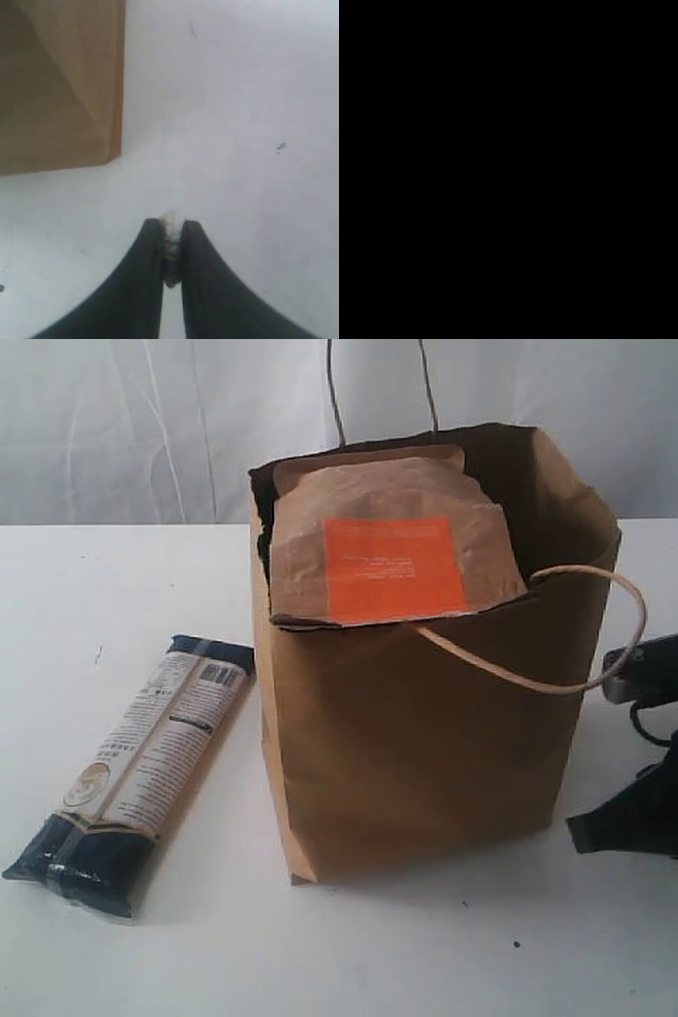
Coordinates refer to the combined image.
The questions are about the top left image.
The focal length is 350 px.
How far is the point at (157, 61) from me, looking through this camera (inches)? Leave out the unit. 10.1
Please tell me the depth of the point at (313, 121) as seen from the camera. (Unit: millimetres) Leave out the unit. 255
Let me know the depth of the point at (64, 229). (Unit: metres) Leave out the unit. 0.233
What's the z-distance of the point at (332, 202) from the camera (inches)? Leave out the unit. 9.7
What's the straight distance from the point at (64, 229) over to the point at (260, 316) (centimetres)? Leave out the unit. 18.6
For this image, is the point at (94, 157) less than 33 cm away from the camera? yes
